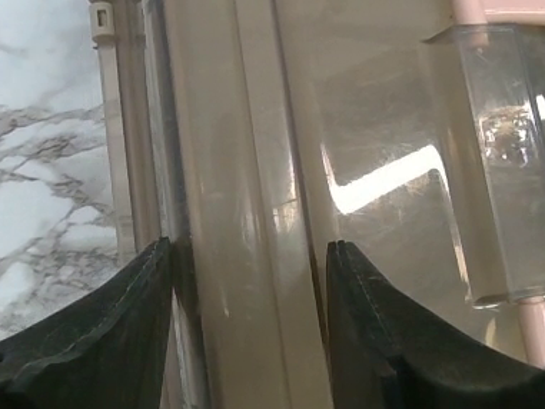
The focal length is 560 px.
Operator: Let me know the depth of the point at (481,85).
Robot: 163 mm
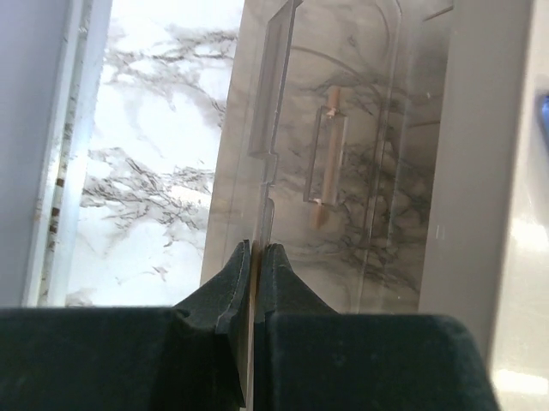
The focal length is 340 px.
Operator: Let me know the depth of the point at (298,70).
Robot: 353 mm
